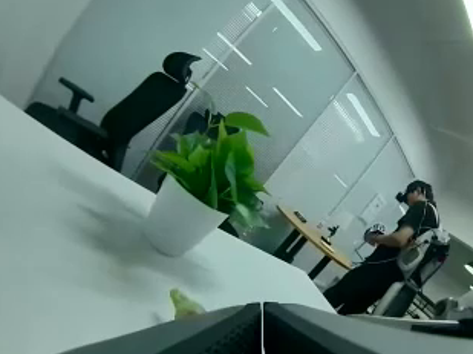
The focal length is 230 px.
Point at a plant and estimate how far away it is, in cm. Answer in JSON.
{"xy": [215, 167], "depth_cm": 27.3}
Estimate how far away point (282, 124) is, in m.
2.182
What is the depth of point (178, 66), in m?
1.161
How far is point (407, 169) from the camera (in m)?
3.161
